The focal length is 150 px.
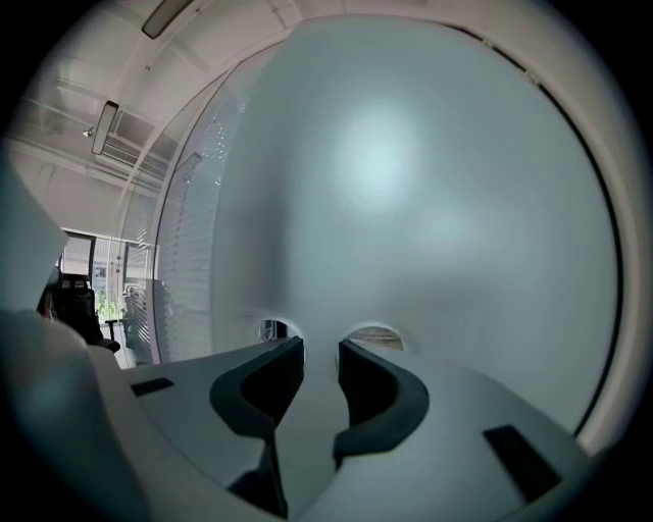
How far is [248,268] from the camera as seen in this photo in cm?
23.0

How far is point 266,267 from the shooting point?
0.223 m

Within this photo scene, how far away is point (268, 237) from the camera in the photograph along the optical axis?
0.745ft

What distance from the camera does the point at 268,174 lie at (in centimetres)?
24.1

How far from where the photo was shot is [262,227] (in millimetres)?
231

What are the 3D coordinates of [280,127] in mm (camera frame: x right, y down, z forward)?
(-91, -282, 252)

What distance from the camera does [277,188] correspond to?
0.768 feet

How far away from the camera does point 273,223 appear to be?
228 mm

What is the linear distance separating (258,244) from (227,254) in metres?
0.071

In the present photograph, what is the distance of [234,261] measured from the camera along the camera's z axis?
0.785 ft

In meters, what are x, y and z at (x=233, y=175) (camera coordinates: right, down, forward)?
(-0.187, -0.182, 0.266)

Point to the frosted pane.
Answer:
[318,343]
